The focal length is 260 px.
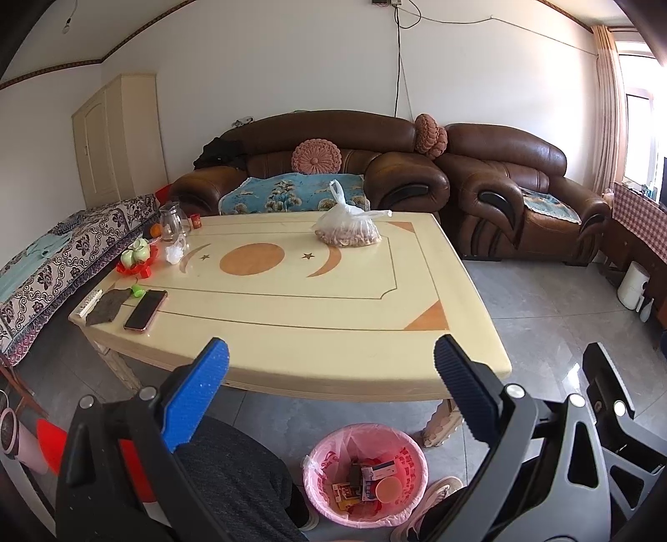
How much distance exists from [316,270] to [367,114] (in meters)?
1.664

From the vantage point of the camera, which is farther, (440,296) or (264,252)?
(264,252)

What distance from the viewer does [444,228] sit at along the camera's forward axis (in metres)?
1.653

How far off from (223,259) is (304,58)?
2.005 meters

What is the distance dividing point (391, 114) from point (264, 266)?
1.864 m

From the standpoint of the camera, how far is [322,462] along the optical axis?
483 mm

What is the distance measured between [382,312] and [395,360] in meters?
0.132

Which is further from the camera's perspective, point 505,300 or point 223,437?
point 505,300

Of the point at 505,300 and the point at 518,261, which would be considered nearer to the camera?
the point at 505,300

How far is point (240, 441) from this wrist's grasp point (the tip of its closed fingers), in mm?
387

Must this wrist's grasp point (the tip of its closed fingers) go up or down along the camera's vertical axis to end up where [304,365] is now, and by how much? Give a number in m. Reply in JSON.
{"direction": "down", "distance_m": 0.140}

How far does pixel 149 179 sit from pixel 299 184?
1942mm

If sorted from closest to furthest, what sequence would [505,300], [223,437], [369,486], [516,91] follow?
[223,437] → [369,486] → [505,300] → [516,91]

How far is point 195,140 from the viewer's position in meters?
2.158

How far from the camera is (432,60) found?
1526 mm

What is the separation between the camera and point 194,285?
657 mm

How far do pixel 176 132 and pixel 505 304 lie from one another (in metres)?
3.260

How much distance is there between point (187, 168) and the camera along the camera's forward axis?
91.96 inches

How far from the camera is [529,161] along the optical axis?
159.2 centimetres

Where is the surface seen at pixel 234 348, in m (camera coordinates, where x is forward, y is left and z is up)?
(0.470, 0.199, -0.162)

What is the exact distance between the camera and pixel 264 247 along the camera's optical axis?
825mm

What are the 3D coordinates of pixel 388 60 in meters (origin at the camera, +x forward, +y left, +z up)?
(1.599, -0.459, 1.752)

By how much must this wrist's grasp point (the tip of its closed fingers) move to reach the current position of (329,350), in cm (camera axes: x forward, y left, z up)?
(33.5, 0.8, -11.9)

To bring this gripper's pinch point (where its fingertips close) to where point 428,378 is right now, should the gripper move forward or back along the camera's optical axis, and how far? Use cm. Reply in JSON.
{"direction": "forward", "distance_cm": 26.5}

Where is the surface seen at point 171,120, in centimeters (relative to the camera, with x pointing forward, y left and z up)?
(203.3, 176.1, 160.3)

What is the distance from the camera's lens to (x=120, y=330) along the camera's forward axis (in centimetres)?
48.9

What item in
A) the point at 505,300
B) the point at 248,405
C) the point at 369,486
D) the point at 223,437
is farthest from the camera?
the point at 505,300
